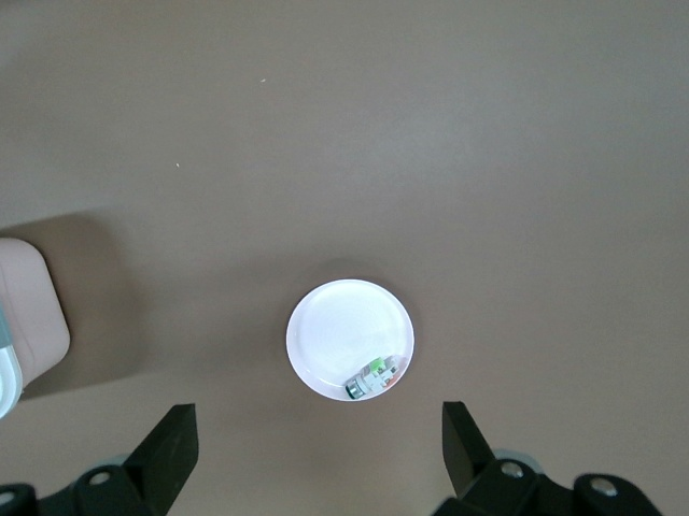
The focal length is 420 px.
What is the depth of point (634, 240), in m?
0.59
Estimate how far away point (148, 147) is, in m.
0.58
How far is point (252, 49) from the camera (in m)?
0.56
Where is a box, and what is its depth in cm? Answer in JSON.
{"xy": [30, 306], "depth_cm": 54.4}
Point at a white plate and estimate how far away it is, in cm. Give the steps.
Location: (334, 333)
Edges: (292, 365), (404, 309)
Apparent size = sqrt((404 - 292)**2 + (365 - 309)**2) = 125 px
Actual size ~ 18.3 cm
Depth = focal length * actual size / apparent size = 420 * 18.3 / 125 = 61.5 cm
